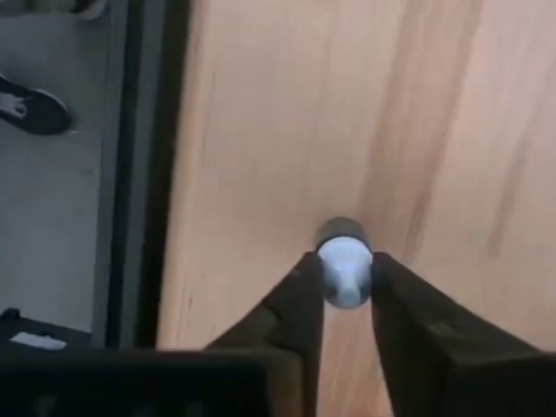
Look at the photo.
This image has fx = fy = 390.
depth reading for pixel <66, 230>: 114.4 centimeters
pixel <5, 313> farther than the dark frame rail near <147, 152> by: 25.4 centimeters
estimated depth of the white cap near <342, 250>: 10.3 centimeters
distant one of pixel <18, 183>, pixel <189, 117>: pixel <18, 183>
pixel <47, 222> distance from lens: 114.9 centimeters
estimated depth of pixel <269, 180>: 14.5 centimeters
